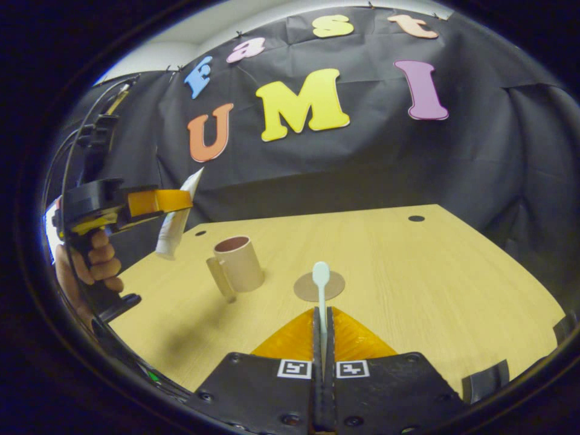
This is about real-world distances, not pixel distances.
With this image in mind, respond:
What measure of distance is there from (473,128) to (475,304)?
664mm

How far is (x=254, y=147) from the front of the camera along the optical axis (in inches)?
28.63

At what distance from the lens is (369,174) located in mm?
604

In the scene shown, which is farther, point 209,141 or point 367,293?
point 209,141

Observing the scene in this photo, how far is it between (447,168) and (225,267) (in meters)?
0.722

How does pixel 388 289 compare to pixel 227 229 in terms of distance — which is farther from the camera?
pixel 227 229

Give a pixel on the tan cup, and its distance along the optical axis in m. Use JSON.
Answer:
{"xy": [238, 264], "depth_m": 0.309}

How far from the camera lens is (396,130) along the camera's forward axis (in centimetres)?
50.3

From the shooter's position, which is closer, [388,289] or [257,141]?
[388,289]

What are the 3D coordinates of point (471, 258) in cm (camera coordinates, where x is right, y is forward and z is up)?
(34.6, 24.0, -9.2)

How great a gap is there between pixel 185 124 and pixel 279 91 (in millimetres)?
614

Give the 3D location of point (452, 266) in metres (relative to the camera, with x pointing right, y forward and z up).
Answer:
(0.288, 0.246, -0.102)

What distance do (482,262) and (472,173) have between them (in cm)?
44.5

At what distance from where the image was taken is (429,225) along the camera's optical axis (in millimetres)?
430

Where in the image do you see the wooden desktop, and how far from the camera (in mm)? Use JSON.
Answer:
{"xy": [422, 284], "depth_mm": 238}

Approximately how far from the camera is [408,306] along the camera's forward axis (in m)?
0.207

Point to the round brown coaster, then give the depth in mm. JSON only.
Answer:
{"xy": [335, 287], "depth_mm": 297}

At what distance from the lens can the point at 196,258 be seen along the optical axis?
521 millimetres

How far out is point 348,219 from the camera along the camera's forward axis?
0.604 meters

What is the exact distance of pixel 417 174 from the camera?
0.534m
